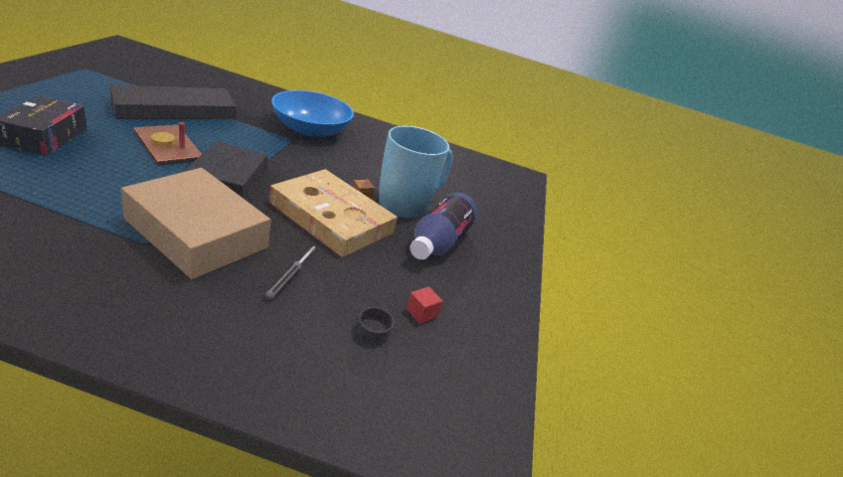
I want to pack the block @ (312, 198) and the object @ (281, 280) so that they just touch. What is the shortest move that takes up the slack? 2.3 cm
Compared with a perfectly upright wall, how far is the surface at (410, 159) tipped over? 0 deg
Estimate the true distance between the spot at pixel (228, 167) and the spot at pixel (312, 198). 13.9 cm
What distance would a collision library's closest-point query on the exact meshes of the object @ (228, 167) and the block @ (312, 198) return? 3.4 cm
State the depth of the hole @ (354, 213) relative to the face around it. 0.4 cm
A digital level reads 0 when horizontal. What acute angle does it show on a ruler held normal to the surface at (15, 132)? 0 deg
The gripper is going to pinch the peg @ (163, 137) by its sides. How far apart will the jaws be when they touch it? 3.4 cm
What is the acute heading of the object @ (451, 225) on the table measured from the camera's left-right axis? 63 deg
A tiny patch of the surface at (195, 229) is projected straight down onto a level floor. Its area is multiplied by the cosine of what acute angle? 0 deg
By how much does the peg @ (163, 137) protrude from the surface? 0.8 cm
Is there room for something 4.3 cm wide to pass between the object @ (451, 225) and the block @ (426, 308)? Yes
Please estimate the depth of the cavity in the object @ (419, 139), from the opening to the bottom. 11.4 cm
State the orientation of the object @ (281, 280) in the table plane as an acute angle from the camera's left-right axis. 73 deg
